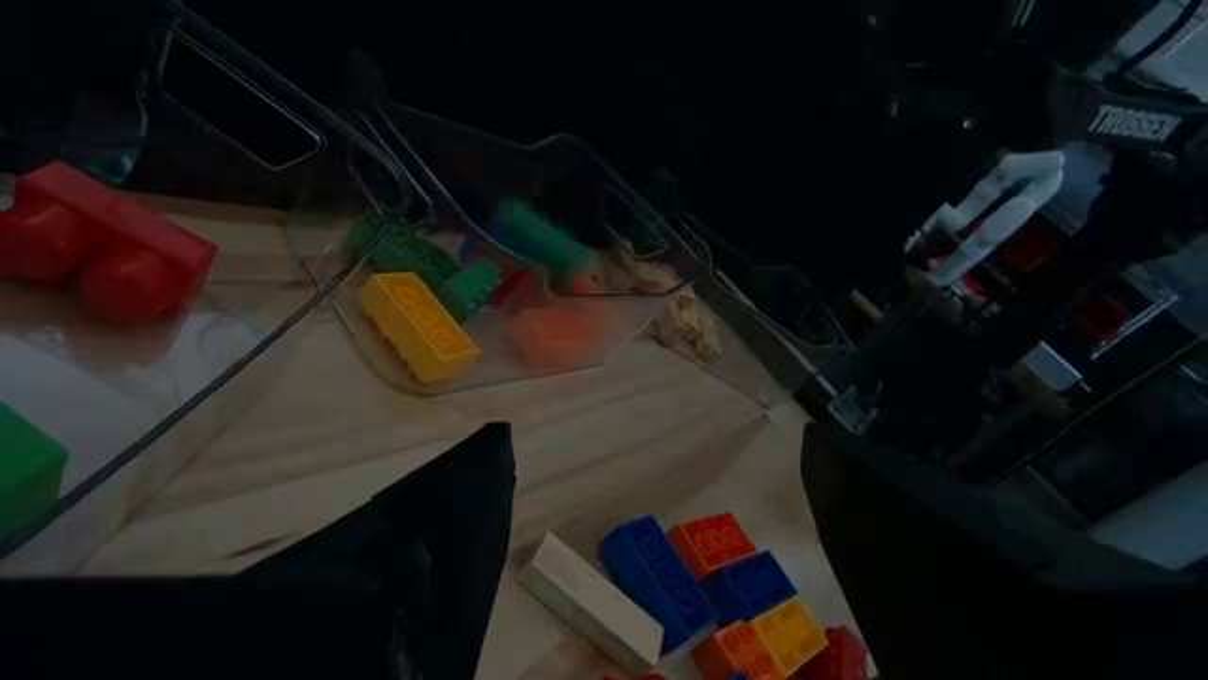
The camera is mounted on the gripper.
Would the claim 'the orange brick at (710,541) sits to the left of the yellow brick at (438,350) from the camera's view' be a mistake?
yes
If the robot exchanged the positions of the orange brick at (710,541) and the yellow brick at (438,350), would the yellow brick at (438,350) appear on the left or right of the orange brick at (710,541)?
right
